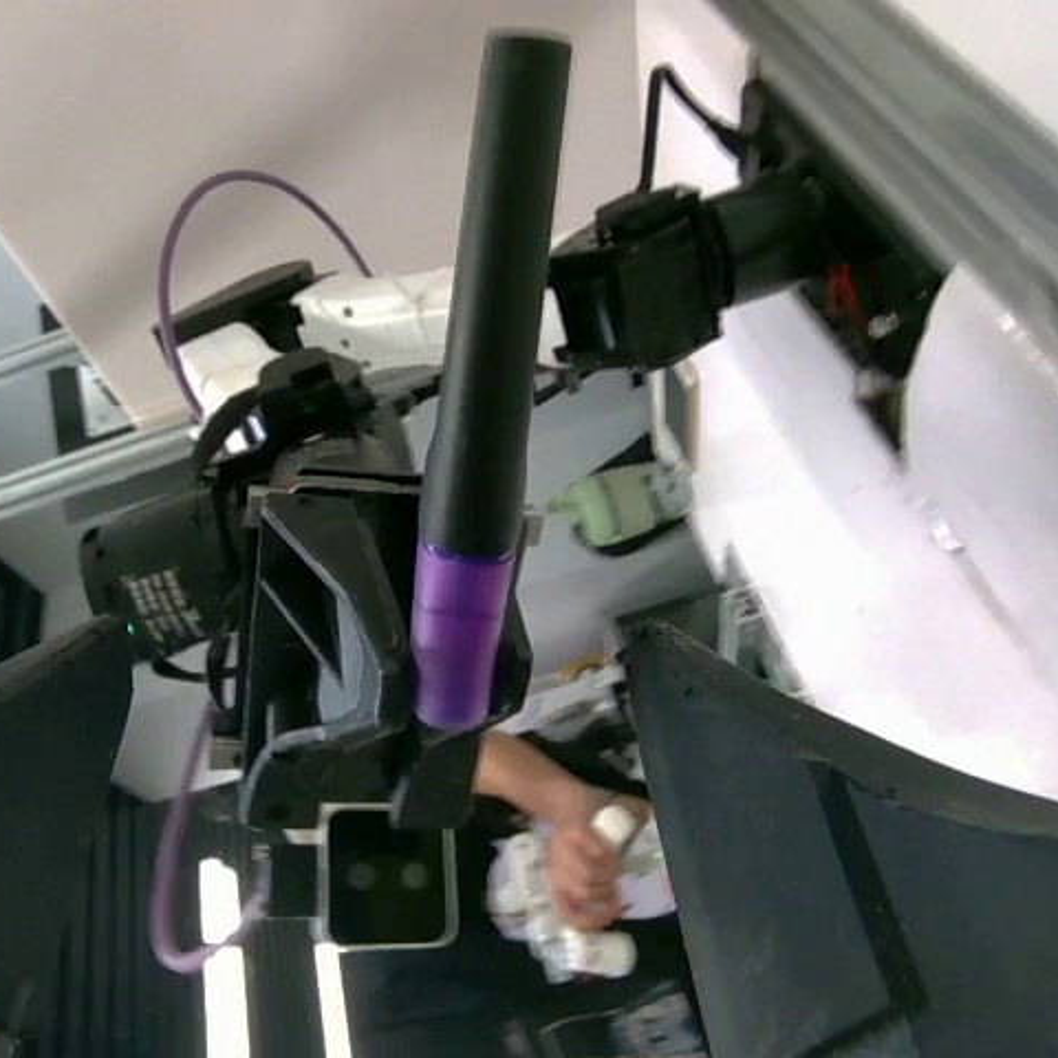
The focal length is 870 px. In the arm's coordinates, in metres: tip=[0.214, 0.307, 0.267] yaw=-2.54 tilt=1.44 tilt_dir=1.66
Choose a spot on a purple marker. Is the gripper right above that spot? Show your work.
Purple marker: at (472, 483)
Spot straight below the gripper: (406, 627)
Error right in the picture: about -0.025 m, after correcting for the viewing angle (in raw pixels, the point is right of the landing spot)
Error up in the picture: about 0.013 m
Picture right, in the arm's axes = (cos(yaw), sin(yaw)) = (cos(-2.54), sin(-2.54)) = (-0.824, -0.566)
Picture up, in the arm's axes = (-sin(yaw), cos(yaw)) = (0.566, -0.824)
Move = error right * picture right + error up * picture up = -0.025 * (-0.824, -0.566) + 0.013 * (0.566, -0.824) = (0.028, 0.003) m
Target = tip + move = (0.214, 0.307) + (0.028, 0.003) = (0.242, 0.310) m
Length of the move = sqrt(0.028^2 + 0.003^2) = 0.028 m
Lined up (within 0.02 m)? 0.028 >= 0.02, so no
